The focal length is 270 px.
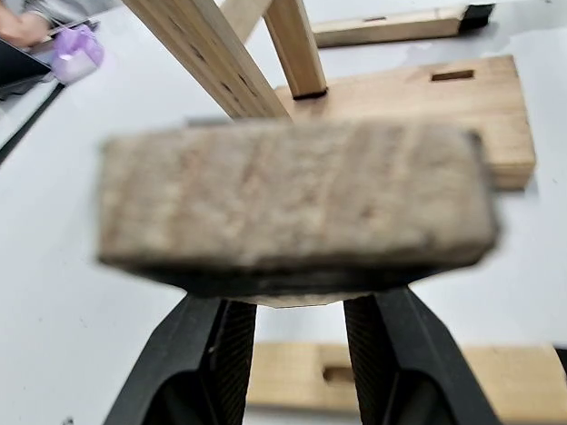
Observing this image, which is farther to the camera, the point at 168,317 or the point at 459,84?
the point at 459,84

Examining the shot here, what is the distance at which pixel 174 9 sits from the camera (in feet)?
0.487

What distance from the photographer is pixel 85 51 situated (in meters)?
0.596

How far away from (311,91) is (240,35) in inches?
5.27

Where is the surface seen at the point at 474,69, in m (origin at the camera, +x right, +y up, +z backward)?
(0.174, 0.130, -0.255)

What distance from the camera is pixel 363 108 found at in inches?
10.96

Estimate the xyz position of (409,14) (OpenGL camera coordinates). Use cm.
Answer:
(15.2, 23.9, -34.4)

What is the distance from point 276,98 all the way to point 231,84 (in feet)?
0.132

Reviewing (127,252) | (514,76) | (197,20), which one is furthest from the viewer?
(514,76)

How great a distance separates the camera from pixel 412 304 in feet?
0.203

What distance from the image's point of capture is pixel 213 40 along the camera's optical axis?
16.1cm

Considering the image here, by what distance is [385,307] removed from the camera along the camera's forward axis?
61 mm

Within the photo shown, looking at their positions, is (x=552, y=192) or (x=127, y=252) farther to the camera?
(x=552, y=192)

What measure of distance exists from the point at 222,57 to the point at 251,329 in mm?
158

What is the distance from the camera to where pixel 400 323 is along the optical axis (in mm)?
58

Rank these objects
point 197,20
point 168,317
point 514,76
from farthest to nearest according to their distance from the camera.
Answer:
point 514,76 > point 197,20 > point 168,317

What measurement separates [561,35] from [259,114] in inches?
12.97

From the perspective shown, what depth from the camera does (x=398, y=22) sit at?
34.2 centimetres

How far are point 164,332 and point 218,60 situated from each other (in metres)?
0.162

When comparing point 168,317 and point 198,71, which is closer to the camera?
point 168,317

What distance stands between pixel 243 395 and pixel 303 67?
0.961ft

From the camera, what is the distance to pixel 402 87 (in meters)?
0.276

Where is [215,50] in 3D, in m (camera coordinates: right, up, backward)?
(-0.039, 0.093, -0.166)
